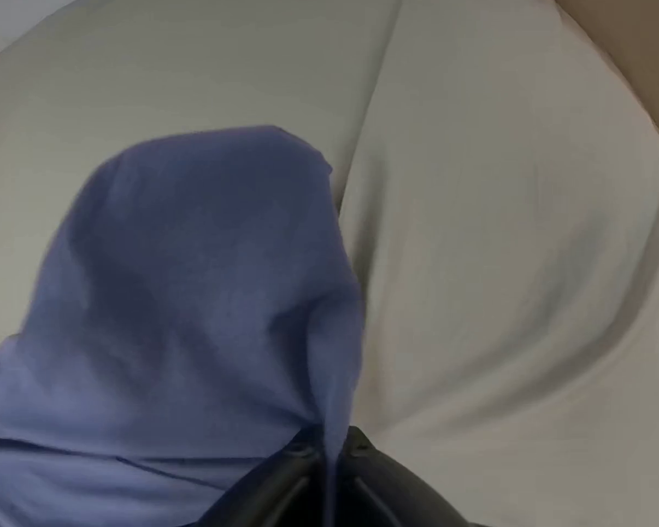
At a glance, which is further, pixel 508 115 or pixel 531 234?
pixel 508 115

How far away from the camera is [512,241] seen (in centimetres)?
13.6

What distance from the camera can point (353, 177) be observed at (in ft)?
0.476

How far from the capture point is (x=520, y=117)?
0.171 metres

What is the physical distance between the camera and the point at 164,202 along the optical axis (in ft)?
0.451

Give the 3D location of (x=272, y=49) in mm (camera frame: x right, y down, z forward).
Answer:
(-39, -154, 189)

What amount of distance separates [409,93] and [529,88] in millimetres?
111

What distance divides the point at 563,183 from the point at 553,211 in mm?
28

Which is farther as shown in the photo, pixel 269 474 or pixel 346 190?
pixel 346 190

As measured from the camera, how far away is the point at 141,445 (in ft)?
0.422

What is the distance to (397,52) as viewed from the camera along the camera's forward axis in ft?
0.623

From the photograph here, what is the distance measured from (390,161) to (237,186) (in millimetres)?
75

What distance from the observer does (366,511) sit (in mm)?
62

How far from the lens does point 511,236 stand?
137 millimetres

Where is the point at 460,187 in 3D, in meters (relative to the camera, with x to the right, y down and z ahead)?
(0.065, -0.039, 0.145)

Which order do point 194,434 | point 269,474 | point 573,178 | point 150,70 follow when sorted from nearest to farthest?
1. point 269,474
2. point 194,434
3. point 573,178
4. point 150,70

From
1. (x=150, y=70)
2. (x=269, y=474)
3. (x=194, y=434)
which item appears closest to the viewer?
(x=269, y=474)

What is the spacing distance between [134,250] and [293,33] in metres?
0.194

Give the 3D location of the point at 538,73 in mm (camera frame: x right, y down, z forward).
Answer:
(179, -171, 200)

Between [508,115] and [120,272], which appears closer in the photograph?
[120,272]

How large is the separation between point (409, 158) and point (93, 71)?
0.959ft

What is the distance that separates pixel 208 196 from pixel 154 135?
70 millimetres

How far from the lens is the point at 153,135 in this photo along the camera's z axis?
159 millimetres
